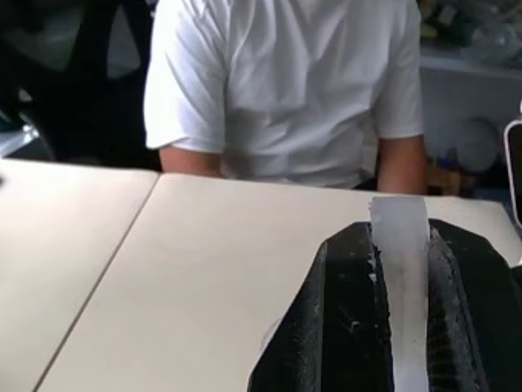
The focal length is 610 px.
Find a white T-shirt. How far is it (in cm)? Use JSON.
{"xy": [284, 57], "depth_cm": 87.5}
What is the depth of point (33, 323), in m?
0.44
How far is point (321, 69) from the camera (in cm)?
89.4
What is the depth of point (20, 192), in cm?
59.8
